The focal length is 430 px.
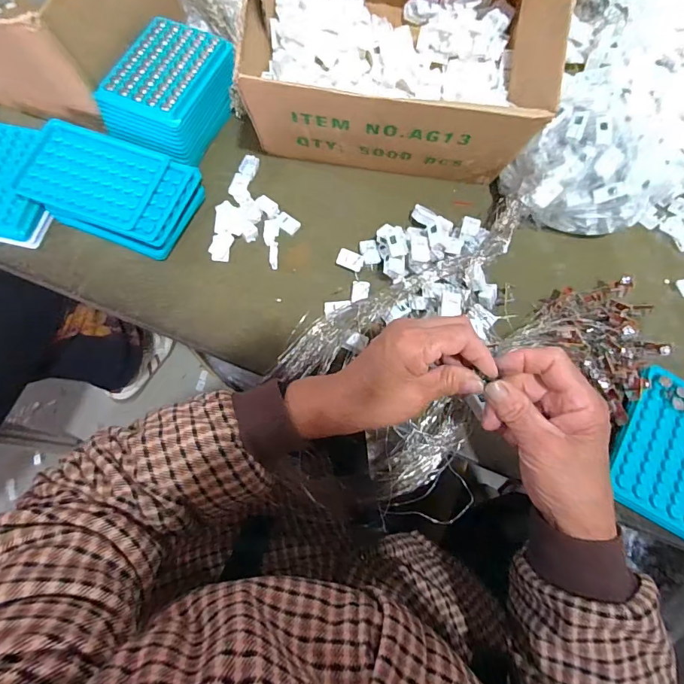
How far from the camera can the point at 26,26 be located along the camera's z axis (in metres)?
0.357

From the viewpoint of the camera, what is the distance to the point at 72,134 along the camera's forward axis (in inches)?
17.10

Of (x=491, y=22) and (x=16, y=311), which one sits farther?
(x=16, y=311)

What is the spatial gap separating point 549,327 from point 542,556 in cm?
20.3

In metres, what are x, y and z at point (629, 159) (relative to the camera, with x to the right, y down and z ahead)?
(0.274, -0.175, 0.420)

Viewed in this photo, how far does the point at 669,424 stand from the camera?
0.402 m

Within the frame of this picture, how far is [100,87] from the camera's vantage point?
0.427 meters

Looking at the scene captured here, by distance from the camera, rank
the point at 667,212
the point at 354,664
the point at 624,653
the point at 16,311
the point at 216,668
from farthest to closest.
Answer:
1. the point at 16,311
2. the point at 667,212
3. the point at 624,653
4. the point at 354,664
5. the point at 216,668

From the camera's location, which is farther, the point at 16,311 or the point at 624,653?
the point at 16,311

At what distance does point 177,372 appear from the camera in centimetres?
110.5

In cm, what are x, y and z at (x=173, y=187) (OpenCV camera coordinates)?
(-17.5, -16.0, 43.9)

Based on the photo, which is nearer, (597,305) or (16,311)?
(597,305)

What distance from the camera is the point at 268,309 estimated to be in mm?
436

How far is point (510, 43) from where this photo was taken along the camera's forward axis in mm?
481

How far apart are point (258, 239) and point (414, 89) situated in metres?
0.241

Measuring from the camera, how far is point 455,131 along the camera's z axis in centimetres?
40.0

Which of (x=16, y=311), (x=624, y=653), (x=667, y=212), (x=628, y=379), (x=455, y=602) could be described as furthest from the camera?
(x=16, y=311)

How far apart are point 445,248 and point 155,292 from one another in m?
0.293

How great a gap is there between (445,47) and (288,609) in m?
0.557

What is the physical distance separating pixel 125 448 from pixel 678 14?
2.714ft

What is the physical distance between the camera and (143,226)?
0.417m

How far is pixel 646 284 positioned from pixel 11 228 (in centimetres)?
66.4

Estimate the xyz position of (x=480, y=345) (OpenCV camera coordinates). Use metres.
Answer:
(0.099, 0.002, 0.309)
